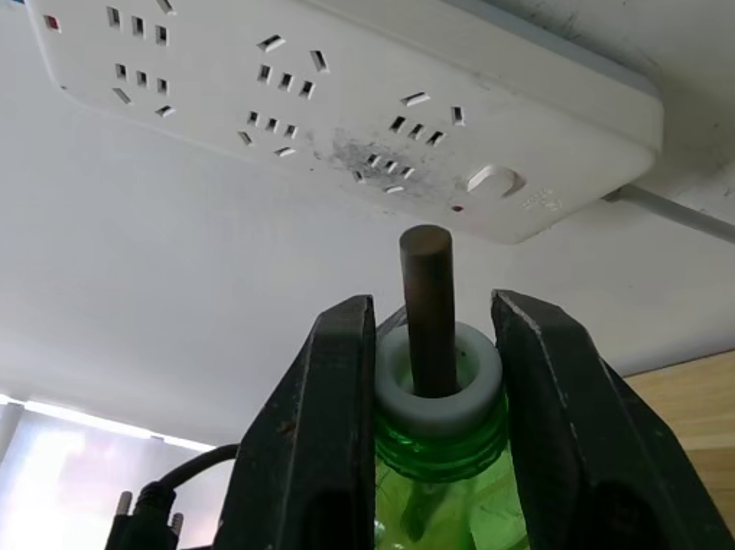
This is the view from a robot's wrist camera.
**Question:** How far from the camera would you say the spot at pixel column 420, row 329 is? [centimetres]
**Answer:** 8.1 cm

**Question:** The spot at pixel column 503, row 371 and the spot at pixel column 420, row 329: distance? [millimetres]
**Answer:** 18 mm

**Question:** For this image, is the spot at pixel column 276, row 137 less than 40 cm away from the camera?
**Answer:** yes

